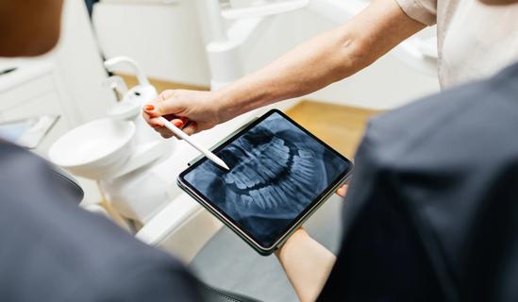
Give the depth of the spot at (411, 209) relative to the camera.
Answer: 22.6 inches
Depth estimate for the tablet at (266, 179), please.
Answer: 43.0 inches
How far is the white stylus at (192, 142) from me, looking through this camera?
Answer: 42.5 inches
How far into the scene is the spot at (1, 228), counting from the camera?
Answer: 23.2 inches
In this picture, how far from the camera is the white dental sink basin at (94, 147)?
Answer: 60.4 inches
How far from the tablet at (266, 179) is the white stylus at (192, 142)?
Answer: 5.5 inches
